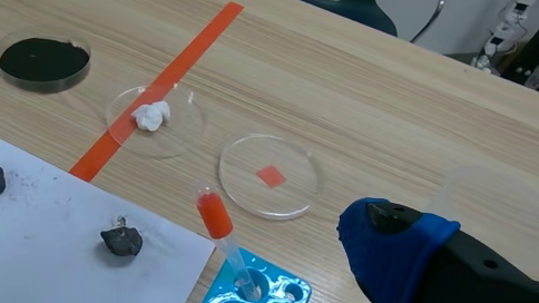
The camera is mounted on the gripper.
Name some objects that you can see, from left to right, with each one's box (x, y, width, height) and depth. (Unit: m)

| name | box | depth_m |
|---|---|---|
| dark rock | [100, 226, 43, 30] | 0.303 |
| clear petri dish | [105, 84, 102, 74] | 0.399 |
| white cotton ball | [133, 105, 30, 26] | 0.381 |
| white cotton ball | [153, 100, 17, 24] | 0.392 |
| clear petri dish | [219, 134, 105, 87] | 0.378 |

